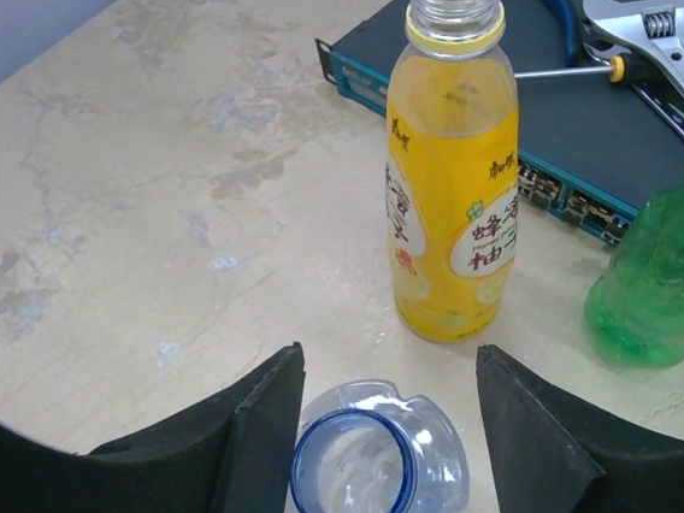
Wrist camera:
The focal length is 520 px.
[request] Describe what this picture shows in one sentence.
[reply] A black gripper is positioned around a clear plastic bottle on a worn, pale surface, with a yellow-labelled bottle, a green bottle and a dark, flat electronic device with tools on top nearby.
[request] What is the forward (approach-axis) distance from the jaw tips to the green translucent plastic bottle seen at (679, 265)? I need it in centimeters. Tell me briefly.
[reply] The green translucent plastic bottle seen at (679, 265) is 7cm ahead.
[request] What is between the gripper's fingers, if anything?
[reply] A clear plastic bottle with a blue ring around its neck is between the fingers.
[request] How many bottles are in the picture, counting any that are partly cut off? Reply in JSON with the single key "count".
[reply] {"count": 3}
